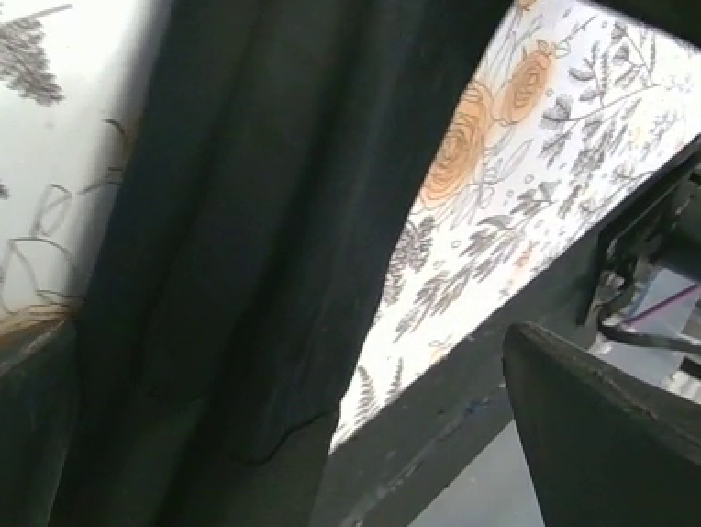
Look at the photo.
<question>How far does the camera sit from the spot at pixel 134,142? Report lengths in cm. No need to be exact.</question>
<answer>14 cm</answer>
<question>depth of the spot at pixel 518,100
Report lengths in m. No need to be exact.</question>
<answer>0.25 m</answer>
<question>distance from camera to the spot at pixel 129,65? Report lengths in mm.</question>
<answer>129 mm</answer>
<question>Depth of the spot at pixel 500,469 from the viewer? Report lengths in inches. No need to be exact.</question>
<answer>19 in</answer>
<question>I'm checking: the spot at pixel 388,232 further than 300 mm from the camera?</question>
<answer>no</answer>
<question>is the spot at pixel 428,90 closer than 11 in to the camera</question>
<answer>yes</answer>
